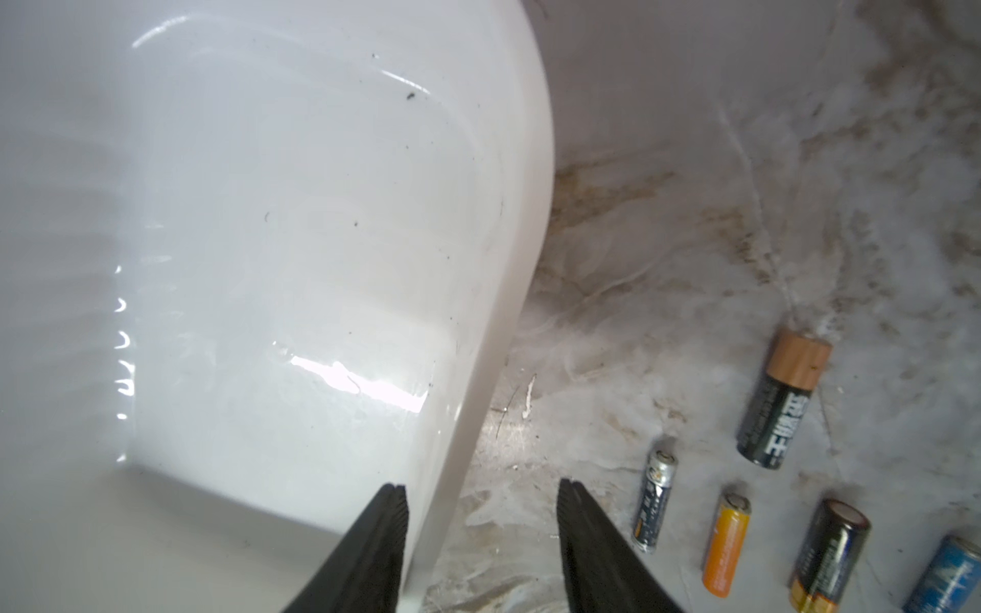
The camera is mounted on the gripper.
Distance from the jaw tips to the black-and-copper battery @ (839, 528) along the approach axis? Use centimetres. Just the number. 2.3
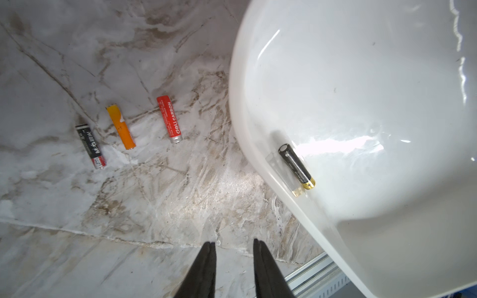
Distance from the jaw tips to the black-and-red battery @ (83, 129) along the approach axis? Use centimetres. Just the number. 9.1
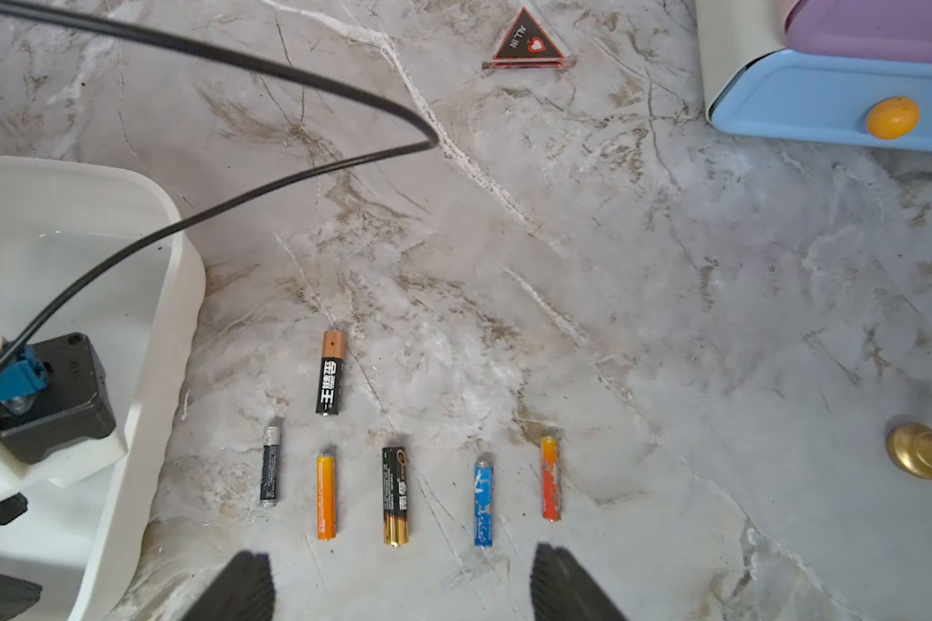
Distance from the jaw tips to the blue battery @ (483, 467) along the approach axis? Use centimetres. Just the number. 15.0
